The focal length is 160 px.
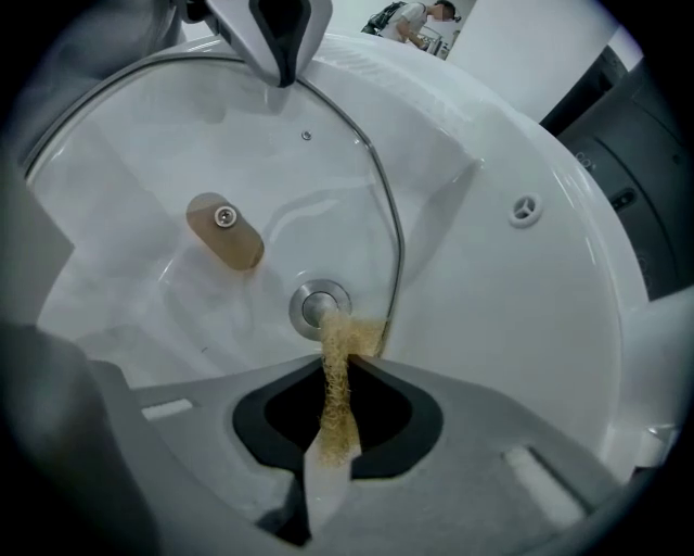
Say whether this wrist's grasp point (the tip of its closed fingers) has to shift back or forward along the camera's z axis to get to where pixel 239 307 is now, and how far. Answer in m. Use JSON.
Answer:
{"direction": "forward", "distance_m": 0.030}

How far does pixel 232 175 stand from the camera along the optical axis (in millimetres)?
147

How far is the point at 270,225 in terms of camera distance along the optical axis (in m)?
0.163

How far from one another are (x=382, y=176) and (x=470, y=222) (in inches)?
4.49

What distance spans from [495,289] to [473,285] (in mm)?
17

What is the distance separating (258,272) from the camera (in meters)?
0.150

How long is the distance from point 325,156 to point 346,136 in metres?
0.034

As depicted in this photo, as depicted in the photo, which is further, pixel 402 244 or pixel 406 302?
pixel 402 244

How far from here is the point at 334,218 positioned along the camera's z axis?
0.582 feet

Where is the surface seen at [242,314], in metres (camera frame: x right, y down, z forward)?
(-0.095, 0.038, 0.135)

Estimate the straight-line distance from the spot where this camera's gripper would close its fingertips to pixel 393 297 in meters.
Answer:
0.082

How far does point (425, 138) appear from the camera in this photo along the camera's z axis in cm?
13.3

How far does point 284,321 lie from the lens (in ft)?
0.465

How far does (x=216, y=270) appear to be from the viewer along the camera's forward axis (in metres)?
0.138

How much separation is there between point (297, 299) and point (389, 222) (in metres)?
0.134

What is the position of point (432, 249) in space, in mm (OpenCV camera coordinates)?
(88, -25, 152)

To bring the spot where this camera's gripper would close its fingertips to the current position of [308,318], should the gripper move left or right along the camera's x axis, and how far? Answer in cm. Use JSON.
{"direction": "left", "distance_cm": 2.6}

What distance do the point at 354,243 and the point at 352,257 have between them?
0.054 feet

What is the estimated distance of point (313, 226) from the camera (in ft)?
0.564

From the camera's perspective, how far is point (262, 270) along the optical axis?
0.151 m

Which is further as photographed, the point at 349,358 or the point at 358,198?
the point at 358,198

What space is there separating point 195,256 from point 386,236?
0.687 ft

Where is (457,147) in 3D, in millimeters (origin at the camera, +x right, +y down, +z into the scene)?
(120, -135, 127)

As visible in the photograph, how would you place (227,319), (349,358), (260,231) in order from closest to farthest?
(349,358)
(227,319)
(260,231)

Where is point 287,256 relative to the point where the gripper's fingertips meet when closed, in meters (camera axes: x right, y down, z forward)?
(-0.050, -0.070, 0.053)

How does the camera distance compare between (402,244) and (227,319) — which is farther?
(402,244)

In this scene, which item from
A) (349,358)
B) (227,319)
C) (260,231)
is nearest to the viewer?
(349,358)
